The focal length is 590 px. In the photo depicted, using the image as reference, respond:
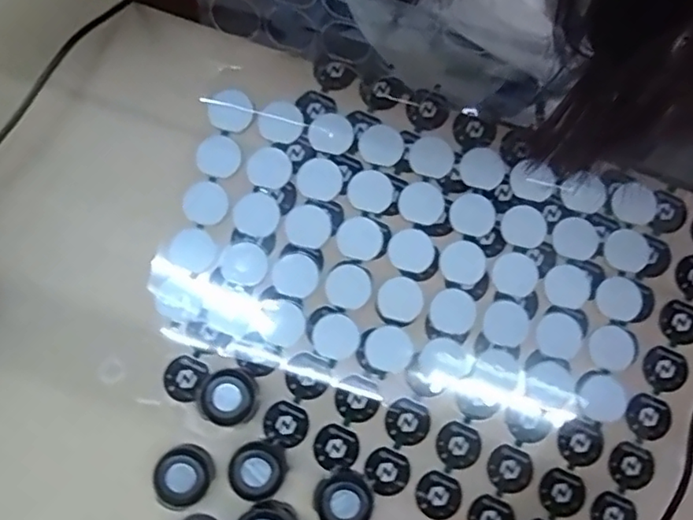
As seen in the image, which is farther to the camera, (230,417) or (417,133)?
(417,133)

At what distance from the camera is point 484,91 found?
1.106ft

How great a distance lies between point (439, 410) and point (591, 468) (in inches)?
3.34

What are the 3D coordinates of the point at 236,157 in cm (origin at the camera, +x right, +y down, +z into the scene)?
(-6.2, -5.7, 33.1)

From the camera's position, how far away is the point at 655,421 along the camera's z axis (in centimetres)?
31.5

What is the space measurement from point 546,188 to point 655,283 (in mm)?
80

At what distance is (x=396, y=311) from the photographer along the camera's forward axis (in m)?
0.320

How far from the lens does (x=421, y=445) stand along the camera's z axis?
1.018 feet

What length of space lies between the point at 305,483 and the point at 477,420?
9.6 cm

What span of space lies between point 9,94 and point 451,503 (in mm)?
329

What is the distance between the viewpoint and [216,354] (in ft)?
1.039

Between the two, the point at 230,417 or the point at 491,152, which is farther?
the point at 491,152

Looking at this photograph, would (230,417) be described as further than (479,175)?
No

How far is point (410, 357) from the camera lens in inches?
12.47

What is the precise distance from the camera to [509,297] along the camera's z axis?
322 millimetres

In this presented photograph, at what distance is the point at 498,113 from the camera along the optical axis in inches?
13.22

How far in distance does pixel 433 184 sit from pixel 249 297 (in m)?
0.120

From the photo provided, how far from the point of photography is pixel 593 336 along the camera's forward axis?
0.322 m

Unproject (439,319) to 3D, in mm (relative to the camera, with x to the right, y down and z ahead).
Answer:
(51, 32, 321)

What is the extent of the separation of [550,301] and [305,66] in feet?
0.627

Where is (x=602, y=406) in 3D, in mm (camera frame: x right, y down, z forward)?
(138, 79, 316)
